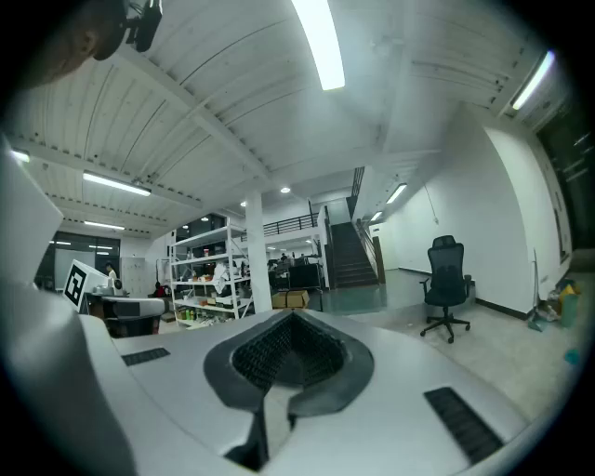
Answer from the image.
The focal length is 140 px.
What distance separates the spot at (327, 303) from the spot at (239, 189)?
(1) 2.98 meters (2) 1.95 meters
1
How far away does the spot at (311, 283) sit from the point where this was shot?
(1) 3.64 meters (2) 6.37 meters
1
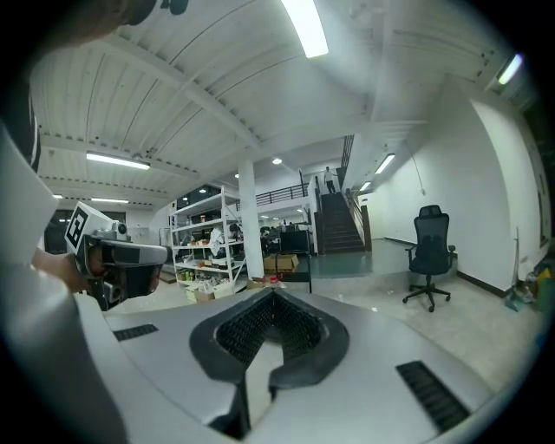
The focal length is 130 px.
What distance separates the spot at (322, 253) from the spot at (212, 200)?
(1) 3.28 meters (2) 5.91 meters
1
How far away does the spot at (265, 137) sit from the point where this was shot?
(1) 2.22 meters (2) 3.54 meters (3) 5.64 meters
1
